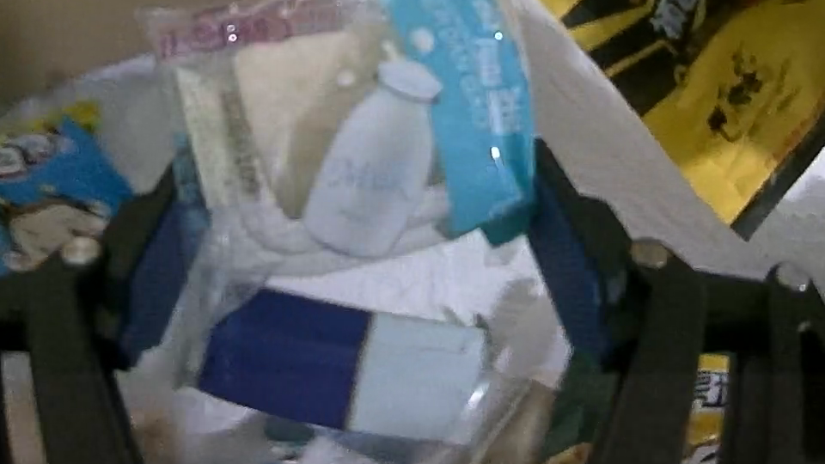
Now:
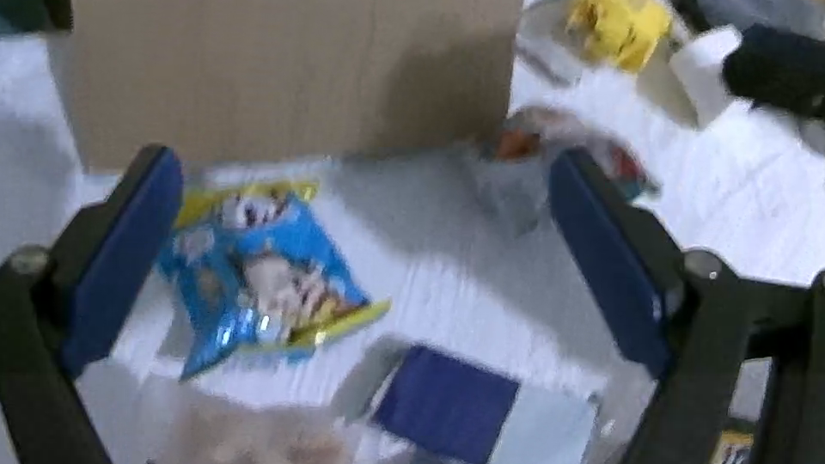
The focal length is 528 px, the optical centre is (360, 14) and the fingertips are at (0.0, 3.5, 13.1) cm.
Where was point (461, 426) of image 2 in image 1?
[306, 381]
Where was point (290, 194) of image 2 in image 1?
[68, 123]
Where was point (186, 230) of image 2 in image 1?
out of view
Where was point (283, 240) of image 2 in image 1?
[61, 180]
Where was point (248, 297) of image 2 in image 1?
[19, 257]
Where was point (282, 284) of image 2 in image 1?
[61, 235]
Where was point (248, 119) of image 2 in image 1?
[22, 42]
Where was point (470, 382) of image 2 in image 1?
[303, 323]
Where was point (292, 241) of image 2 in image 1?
[73, 180]
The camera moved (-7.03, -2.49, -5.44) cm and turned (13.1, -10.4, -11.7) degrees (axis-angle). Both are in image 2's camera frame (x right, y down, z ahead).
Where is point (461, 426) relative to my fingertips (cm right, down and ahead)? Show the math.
Match in image 1: (306, 381)
Lens distortion: too large to triangulate
Depth by eye ≈ 18.1 cm
Right of the camera ≈ 4.5 cm
Down from the camera ≈ 18.6 cm
Offset = (right, down, depth) - fingertips = (4.5, 18.6, 18.1) - (0.0, 3.5, 13.1) = (4.5, 15.1, 5.0) cm
Is that point where the fingertips would close? no
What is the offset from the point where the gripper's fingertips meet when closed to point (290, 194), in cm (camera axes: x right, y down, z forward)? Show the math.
Match in image 1: (68, 123)
Lens distortion: too large to triangulate
Depth by eye ≈ 27.3 cm
Right of the camera ≈ -3.8 cm
Down from the camera ≈ 9.8 cm
Offset = (right, down, depth) - fingertips = (-3.8, 9.8, 27.3) - (0.0, 3.5, 13.1) = (-3.8, 6.3, 14.2) cm
Is that point where the fingertips would close? no
